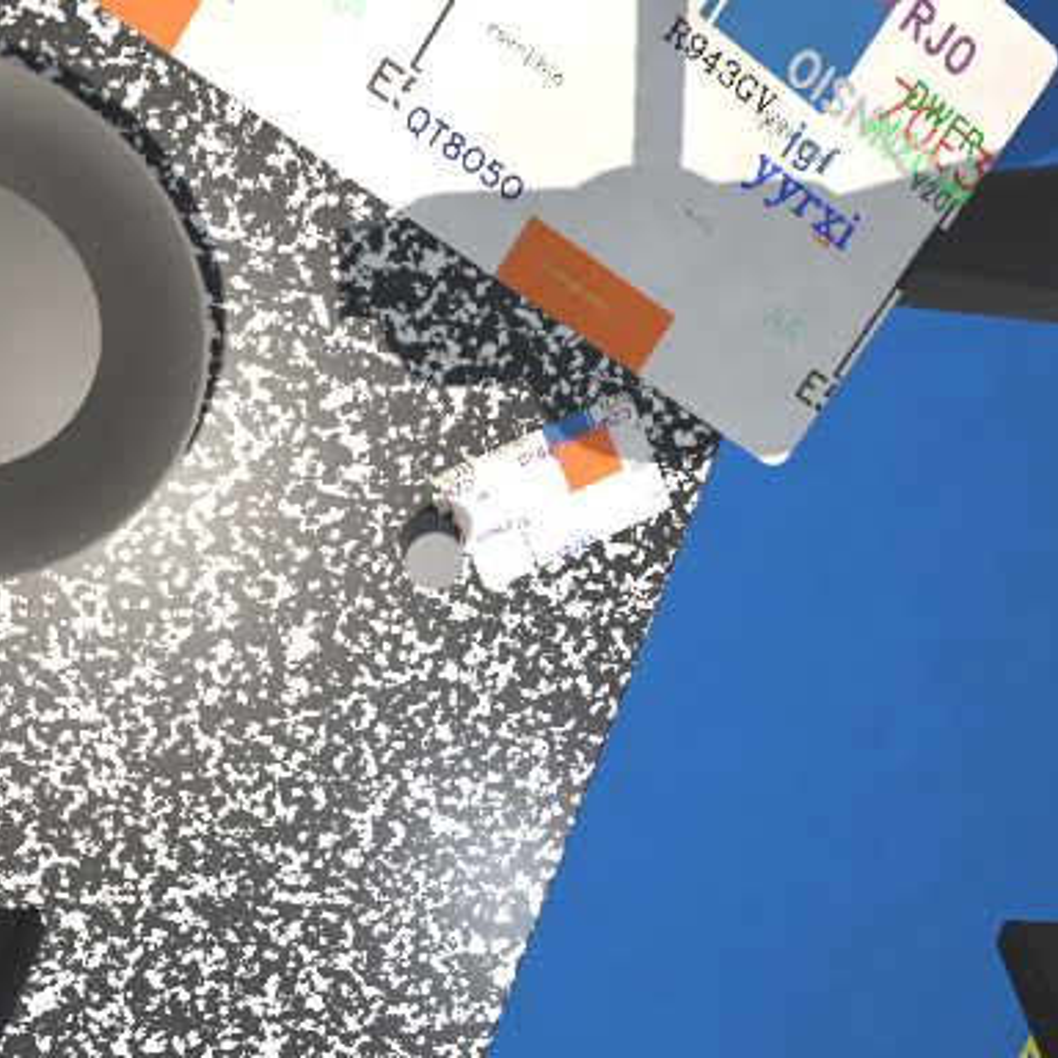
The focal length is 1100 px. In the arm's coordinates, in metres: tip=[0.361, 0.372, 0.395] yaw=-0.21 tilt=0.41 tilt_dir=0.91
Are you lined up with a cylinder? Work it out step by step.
Cylinder: pixel (431, 552)
Spot straight below the gripper: (371, 440)
Error right in the image ≈ 0.019 m
Error up in the image ≈ -0.038 m
Image right, in the arm's axes = (cos(yaw), sin(yaw)) = (cos(-0.21), sin(-0.21)) = (0.978, -0.208)
Image up, in the arm's axes = (-sin(yaw), cos(yaw)) = (0.208, 0.978)
Move = error right · image right + error up · image up = 0.019 · (0.978, -0.208) + (-0.038) · (0.208, 0.978) = (0.011, -0.041) m
Target = tip + move = (0.361, 0.372) + (0.011, -0.041) = (0.372, 0.331) m
Distance to move = √(0.011² + (-0.041)²) = 0.042 m
Lined up (within 0.02 m)? 0.042 ≥ 0.02, so no
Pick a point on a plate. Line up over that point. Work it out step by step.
Plate: pixel (39, 287)
Spot straight below the gripper: (371, 440)
Error right in the image ≈ -0.118 m
Error up in the image ≈ 0.061 m
Image right, in the arm's axes = (cos(yaw), sin(yaw)) = (cos(-0.21), sin(-0.21)) = (0.978, -0.208)
Image up, in the arm's axes = (-sin(yaw), cos(yaw)) = (0.208, 0.978)
Move = error right · image right + error up · image up = -0.118 · (0.978, -0.208) + 0.061 · (0.208, 0.978) = (-0.103, 0.084) m
Target = tip + move = (0.361, 0.372) + (-0.103, 0.084) = (0.258, 0.456) m
Distance to move = √((-0.103)² + 0.084²) = 0.133 m
Lined up before the move (within 0.02 m)? 0.133 ≥ 0.02, so no
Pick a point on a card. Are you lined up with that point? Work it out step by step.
Card: pixel (555, 491)
Spot straight below the gripper: (371, 440)
Error right in the image ≈ 0.074 m
Error up in the image ≈ -0.023 m
Image right, in the arm's axes = (cos(yaw), sin(yaw)) = (cos(-0.21), sin(-0.21)) = (0.978, -0.208)
Image up, in the arm's axes = (-sin(yaw), cos(yaw)) = (0.208, 0.978)
Move = error right · image right + error up · image up = 0.074 · (0.978, -0.208) + (-0.023) · (0.208, 0.978) = (0.068, -0.038) m
Target = tip + move = (0.361, 0.372) + (0.068, -0.038) = (0.429, 0.334) m
Distance to move = √(0.068² + (-0.038)²) = 0.078 m
Lined up (within 0.02 m)? 0.078 ≥ 0.02, so no
